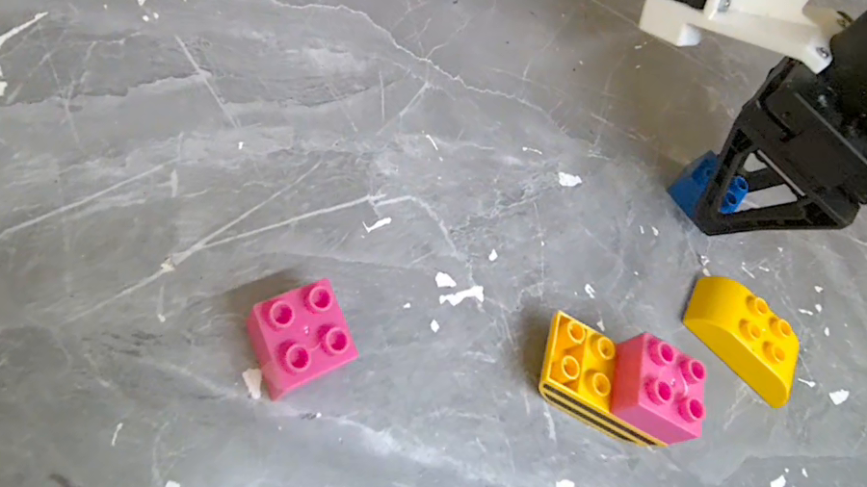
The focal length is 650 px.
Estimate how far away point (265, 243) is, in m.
0.268
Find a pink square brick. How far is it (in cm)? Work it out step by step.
Location: (302, 339)
Edges: (258, 355), (345, 320)
Apparent size = √((345 − 258)² + (355 − 320)²) = 94 px
Real size ≈ 3.4 cm
Distance from the camera = focal length × real size / apparent size = 650 × 3.4 / 94 = 23.5 cm
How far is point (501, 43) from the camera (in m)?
0.380
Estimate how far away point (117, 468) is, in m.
0.213
